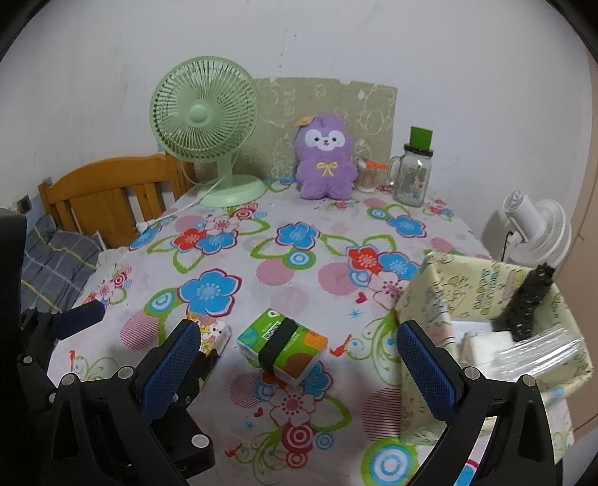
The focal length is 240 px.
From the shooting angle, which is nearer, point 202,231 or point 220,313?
point 220,313

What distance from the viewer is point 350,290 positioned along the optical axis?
0.966 ft

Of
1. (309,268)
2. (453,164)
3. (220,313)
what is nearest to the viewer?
(220,313)

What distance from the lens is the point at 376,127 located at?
0.552 meters

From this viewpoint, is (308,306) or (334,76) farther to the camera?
(334,76)

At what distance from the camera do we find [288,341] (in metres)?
0.205

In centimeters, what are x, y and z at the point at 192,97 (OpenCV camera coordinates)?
(-18.6, -25.9, 33.2)

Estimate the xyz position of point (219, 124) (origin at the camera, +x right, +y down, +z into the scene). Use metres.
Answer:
(-0.142, -0.214, 0.369)

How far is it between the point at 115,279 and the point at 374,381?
1.259 ft

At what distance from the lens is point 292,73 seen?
486mm

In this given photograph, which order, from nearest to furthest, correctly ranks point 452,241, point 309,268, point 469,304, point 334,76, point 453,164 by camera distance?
1. point 469,304
2. point 309,268
3. point 452,241
4. point 334,76
5. point 453,164

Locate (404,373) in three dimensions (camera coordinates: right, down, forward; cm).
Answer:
(9.8, 12.0, 17.9)

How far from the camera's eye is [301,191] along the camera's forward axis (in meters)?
0.522

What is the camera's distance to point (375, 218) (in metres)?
0.458

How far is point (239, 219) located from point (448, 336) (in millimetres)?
401

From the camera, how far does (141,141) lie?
1.881 ft

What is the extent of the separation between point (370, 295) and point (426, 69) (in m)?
0.605

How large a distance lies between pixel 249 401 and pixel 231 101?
1.435 ft

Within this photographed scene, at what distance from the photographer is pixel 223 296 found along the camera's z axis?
0.928 feet

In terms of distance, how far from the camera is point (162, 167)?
587mm

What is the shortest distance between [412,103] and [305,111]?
29.1 cm

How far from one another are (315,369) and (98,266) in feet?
2.284

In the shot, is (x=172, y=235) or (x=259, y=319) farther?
(x=172, y=235)
